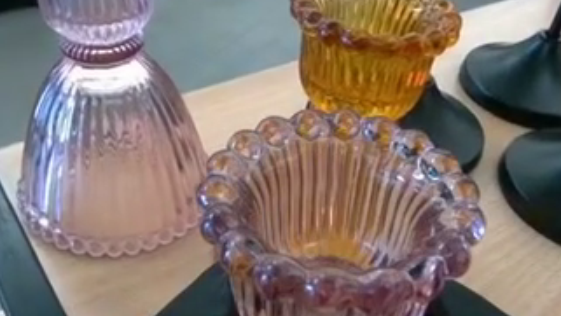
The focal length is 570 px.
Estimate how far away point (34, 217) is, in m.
0.179
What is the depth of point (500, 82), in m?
0.261
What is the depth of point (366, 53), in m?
0.123
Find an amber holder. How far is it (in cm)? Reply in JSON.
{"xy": [371, 41], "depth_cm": 12.1}
